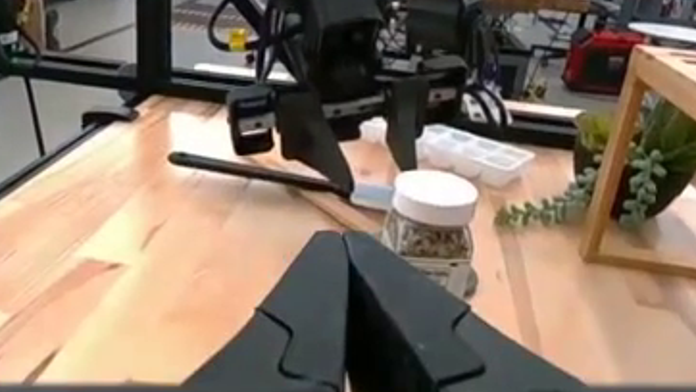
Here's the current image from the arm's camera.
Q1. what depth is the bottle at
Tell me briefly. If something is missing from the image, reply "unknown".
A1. Around 323 millimeters.

